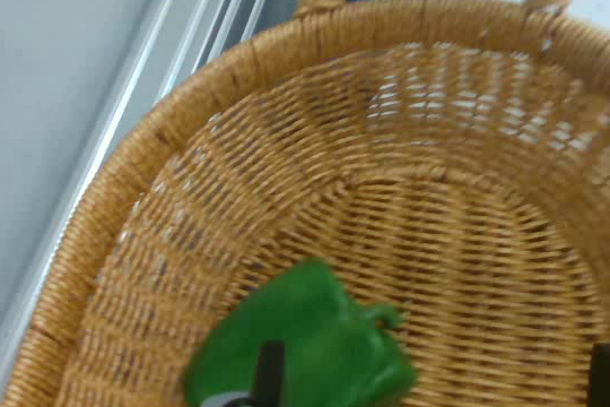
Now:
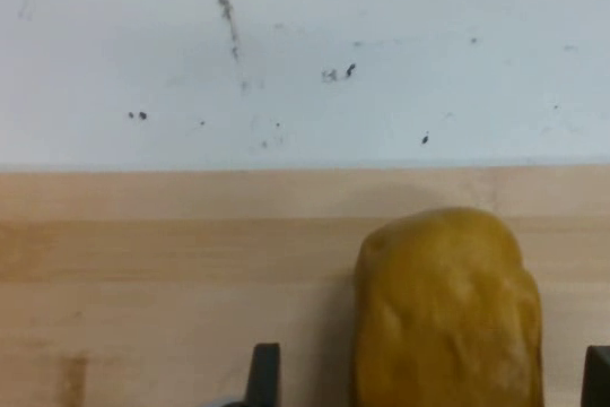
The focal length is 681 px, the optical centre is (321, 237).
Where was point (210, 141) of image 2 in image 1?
out of view
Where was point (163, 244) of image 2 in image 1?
out of view
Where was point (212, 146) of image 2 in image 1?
out of view
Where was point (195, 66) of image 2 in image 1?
out of view
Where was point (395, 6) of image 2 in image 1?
out of view
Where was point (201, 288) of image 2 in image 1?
out of view
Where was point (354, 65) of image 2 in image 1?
out of view
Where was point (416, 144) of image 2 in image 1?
out of view
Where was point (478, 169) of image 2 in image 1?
out of view
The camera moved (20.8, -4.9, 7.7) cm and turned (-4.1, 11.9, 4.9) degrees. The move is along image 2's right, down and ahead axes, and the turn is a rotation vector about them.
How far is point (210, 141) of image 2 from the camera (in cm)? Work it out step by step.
In image 1: out of view, so can't triangulate
Depth ≈ 28.1 cm
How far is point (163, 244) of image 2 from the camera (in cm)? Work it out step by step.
In image 1: out of view, so can't triangulate
Depth ≈ 24.9 cm
